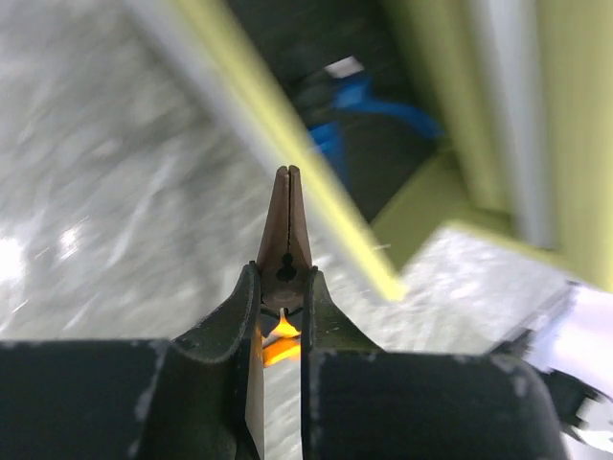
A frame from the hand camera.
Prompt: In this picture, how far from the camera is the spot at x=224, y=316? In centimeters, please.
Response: The spot at x=224, y=316 sits about 9.4 cm away.

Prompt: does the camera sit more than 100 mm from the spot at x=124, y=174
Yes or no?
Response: yes

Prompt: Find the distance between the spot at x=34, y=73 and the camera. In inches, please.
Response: About 6.6 in.

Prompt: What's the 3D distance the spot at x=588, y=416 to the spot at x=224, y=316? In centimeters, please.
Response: Around 65.6 cm, point to point.

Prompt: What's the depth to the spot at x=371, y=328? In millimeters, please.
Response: Somewhere near 399 mm.

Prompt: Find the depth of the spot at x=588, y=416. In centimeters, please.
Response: That's 53.1 cm.

